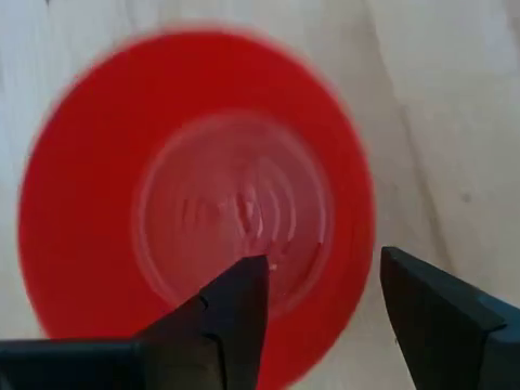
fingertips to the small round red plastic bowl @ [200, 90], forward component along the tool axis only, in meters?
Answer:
0.051
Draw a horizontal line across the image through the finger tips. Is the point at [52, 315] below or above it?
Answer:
below
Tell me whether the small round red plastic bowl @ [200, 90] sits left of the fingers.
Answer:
yes
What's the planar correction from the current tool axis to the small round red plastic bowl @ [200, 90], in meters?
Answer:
left: 0.046, then up: 0.048
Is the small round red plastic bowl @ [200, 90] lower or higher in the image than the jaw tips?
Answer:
higher
